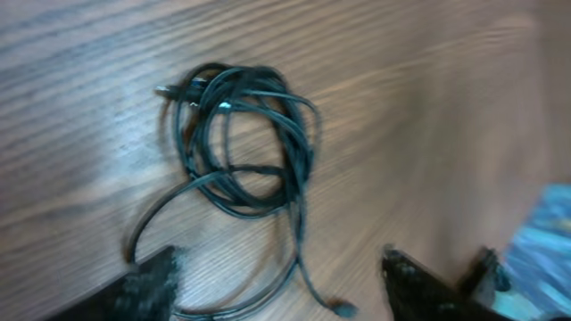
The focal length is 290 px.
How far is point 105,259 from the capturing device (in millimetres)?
186

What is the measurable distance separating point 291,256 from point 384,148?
6.75 inches

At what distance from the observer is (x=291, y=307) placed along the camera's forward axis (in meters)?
0.27

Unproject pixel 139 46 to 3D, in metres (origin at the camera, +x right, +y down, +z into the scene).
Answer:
(-0.099, -0.077, 0.193)

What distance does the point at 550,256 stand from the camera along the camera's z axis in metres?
0.85

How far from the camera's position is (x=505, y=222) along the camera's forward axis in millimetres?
574

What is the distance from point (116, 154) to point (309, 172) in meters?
0.15

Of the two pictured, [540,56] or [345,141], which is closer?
[345,141]

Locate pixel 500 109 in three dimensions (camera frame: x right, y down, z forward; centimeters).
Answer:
(40.2, -9.8, 54.1)

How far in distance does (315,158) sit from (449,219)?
0.29m

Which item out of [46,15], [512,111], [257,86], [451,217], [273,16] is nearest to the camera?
[46,15]

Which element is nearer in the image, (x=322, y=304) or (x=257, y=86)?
(x=257, y=86)

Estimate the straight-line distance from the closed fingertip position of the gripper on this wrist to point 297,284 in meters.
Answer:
0.20

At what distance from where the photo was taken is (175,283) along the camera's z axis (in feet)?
0.30

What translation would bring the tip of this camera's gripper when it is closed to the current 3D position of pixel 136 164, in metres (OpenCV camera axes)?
(-0.100, -0.031, 0.099)

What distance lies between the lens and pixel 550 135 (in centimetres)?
72.9

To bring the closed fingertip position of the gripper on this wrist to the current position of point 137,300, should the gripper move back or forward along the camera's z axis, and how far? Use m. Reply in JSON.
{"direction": "back", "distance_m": 0.026}

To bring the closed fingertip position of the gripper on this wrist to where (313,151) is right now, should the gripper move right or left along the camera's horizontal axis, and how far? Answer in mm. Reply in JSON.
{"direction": "right", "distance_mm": 27}

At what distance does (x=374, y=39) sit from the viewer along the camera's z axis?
1.079ft

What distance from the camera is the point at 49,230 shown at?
16.9 cm

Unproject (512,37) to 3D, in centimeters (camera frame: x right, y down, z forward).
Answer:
(44.6, -24.5, 56.6)

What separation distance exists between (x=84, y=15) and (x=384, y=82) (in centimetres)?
29.1

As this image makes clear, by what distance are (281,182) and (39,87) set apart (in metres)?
0.18

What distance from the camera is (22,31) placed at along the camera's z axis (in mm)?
160

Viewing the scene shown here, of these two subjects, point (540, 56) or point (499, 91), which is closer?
point (499, 91)

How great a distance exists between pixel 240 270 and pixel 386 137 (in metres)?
0.23

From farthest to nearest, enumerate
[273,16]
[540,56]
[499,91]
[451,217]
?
[540,56]
[499,91]
[451,217]
[273,16]
